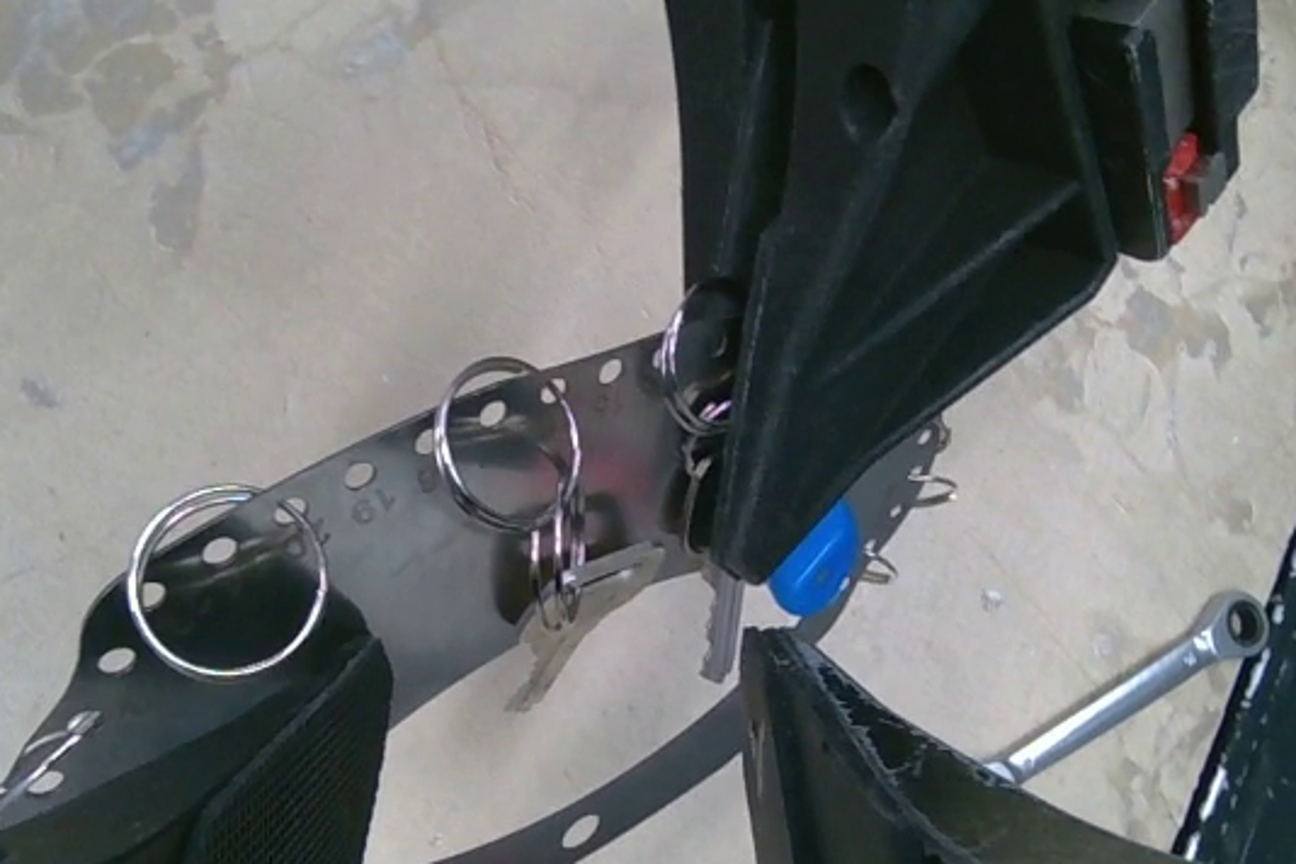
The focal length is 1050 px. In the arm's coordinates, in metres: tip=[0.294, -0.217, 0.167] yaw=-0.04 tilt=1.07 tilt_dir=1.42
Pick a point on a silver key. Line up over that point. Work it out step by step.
Silver key: at (620, 573)
Spot straight below the gripper: (562, 649)
Gap right in the picture ≈ 0.009 m
Gap up in the picture ≈ 0.012 m
Picture right, in the arm's axes = (cos(yaw), sin(yaw)) = (cos(-0.04), sin(-0.04)) = (0.999, -0.040)
Picture up, in the arm's axes = (-sin(yaw), cos(yaw)) = (0.040, 0.999)
Move = gap right * picture right + gap up * picture up = 0.009 * (0.999, -0.040) + 0.012 * (0.040, 0.999) = (0.009, 0.012) m
Target = tip + move = (0.294, -0.217) + (0.009, 0.012) = (0.303, -0.205) m
Distance to move = sqrt(0.009^2 + 0.012^2) = 0.015 m
Lined up before moving (within 0.02 m)? 0.015 < 0.02, so yes
